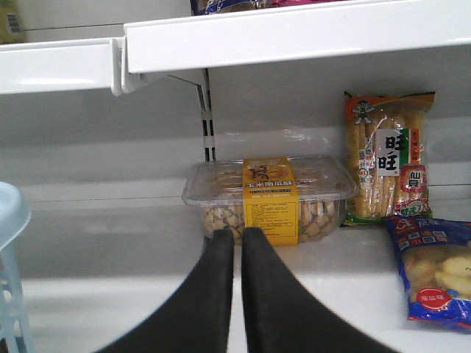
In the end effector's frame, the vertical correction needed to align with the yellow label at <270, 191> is 135 millimeters down.
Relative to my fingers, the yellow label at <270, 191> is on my right.
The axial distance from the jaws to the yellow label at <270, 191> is 338 millimeters.
